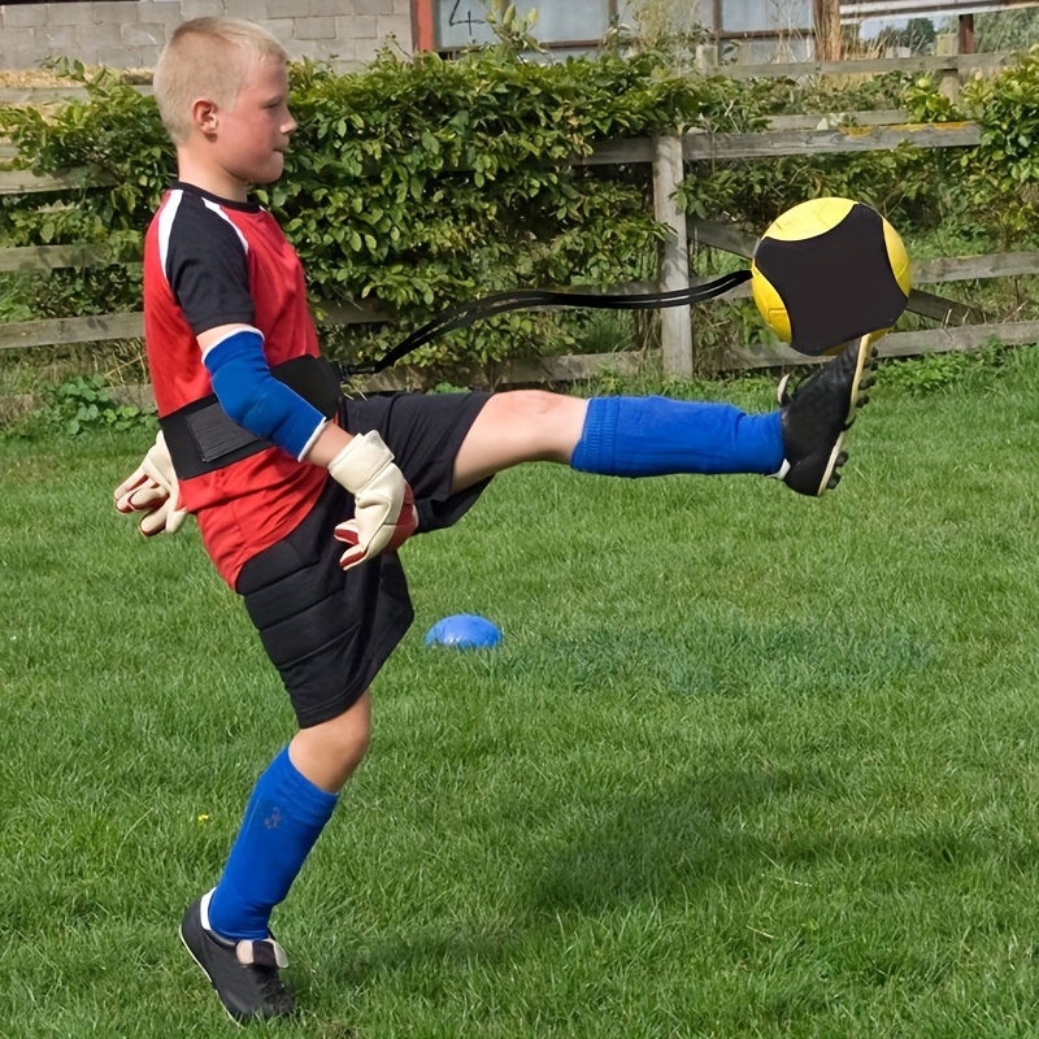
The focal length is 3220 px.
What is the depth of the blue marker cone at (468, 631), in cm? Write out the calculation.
Endpoints: (425, 634), (502, 634)
Actual span ≈ 28.4 cm
Span in pixels = 502 − 425 = 77 px
Depth = focal length × actual span ÷ span in pixels = 3220 × 28.4 ÷ 77 = 1187.6 cm
